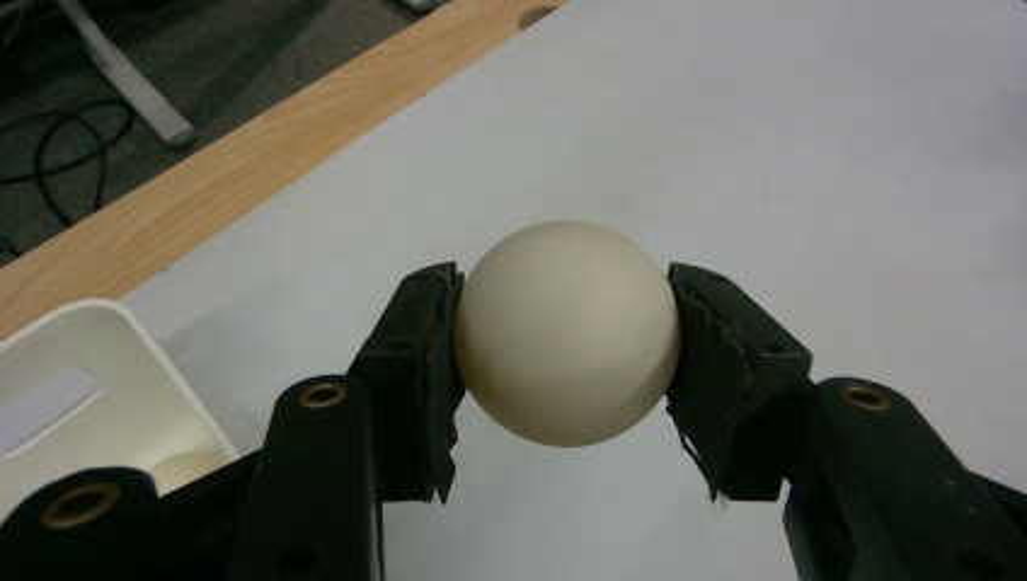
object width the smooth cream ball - 0.038 m
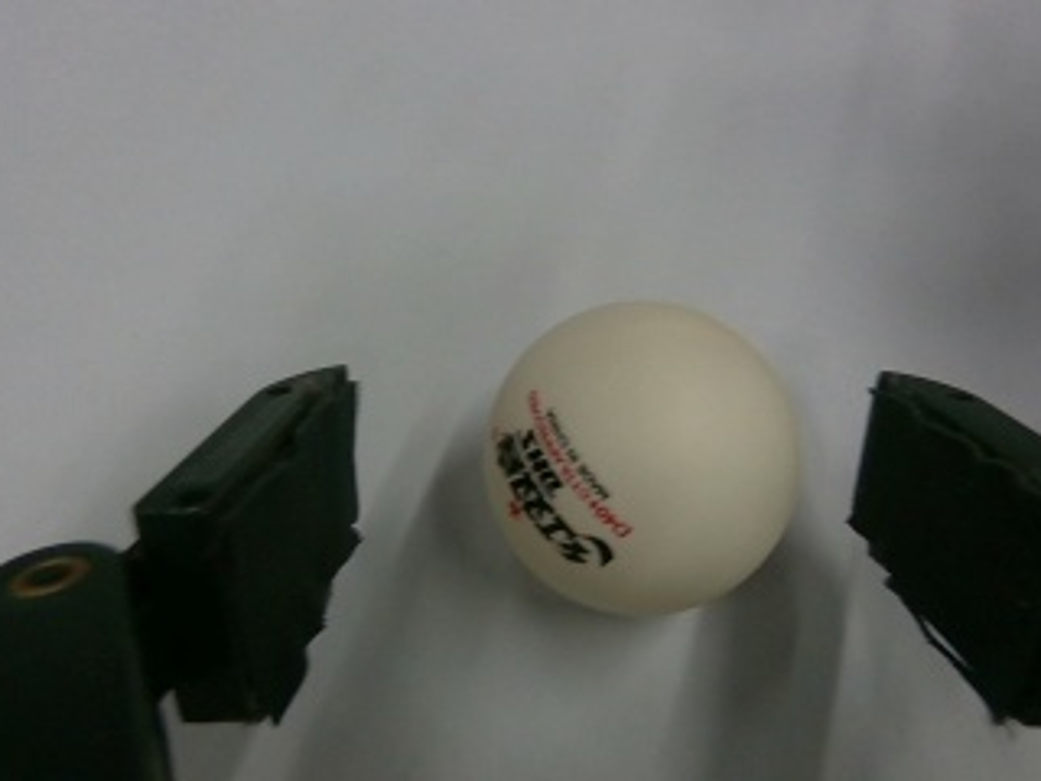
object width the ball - 0.036 m
